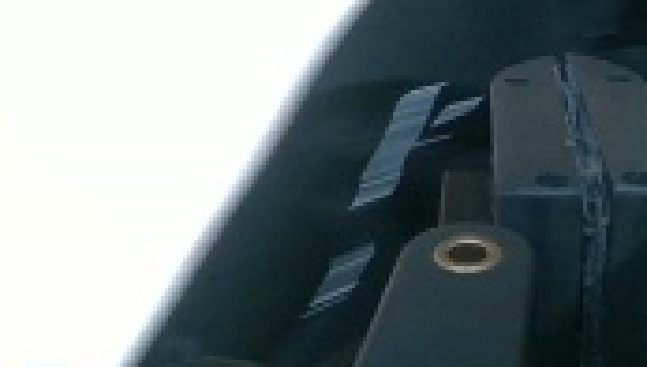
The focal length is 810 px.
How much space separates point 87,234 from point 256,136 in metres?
0.033

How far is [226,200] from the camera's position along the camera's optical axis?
0.495ft

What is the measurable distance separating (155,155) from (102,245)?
18mm

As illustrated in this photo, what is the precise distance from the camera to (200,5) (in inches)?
6.58

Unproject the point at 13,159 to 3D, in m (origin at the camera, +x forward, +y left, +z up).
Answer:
(0.160, 0.054, 0.005)

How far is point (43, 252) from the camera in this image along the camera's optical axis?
0.501ft

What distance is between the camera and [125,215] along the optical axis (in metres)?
0.153

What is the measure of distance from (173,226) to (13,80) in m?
0.044

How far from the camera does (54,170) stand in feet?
0.518

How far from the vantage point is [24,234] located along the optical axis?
0.506 feet

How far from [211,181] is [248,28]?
32mm

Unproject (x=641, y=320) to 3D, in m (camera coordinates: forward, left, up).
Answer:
(0.081, -0.033, -0.014)

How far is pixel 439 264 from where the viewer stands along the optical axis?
0.075 metres

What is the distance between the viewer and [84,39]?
0.167 metres

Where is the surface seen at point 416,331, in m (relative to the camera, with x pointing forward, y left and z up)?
(0.066, -0.008, -0.012)

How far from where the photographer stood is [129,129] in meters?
0.159
